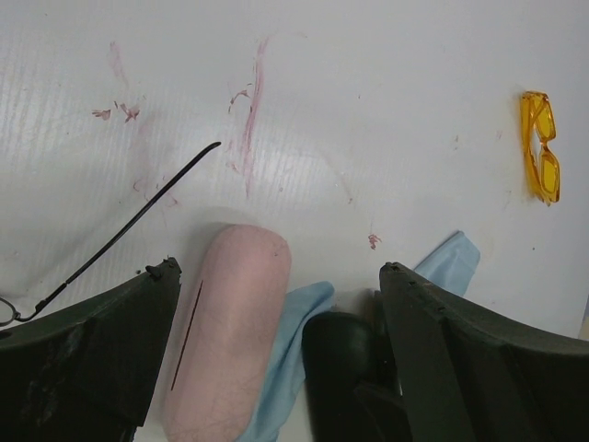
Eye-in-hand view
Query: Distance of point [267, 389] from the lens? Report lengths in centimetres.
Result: Approx. 29.3 cm.
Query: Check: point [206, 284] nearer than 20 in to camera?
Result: Yes.
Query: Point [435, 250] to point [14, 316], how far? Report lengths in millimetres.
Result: Approx. 365 mm.
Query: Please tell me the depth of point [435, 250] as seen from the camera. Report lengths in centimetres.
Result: Approx. 39.2 cm.
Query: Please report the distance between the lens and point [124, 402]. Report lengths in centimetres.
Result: Approx. 10.1 cm.
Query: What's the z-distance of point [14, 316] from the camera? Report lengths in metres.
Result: Approx. 0.198 m.
